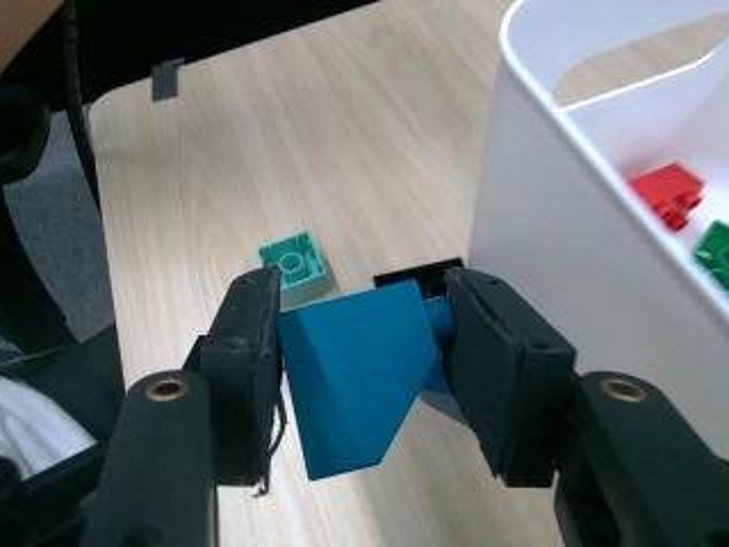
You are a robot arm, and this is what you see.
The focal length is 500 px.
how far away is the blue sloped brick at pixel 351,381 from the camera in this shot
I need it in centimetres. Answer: approx. 9.1 cm
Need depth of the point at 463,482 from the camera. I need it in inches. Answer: approx. 9.0 in
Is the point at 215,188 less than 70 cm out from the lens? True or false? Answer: true
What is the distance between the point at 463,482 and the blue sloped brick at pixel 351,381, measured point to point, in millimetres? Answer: approx. 163 mm
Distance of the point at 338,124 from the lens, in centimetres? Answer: approx. 35.6 cm
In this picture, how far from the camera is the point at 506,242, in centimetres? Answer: approx. 20.3 cm
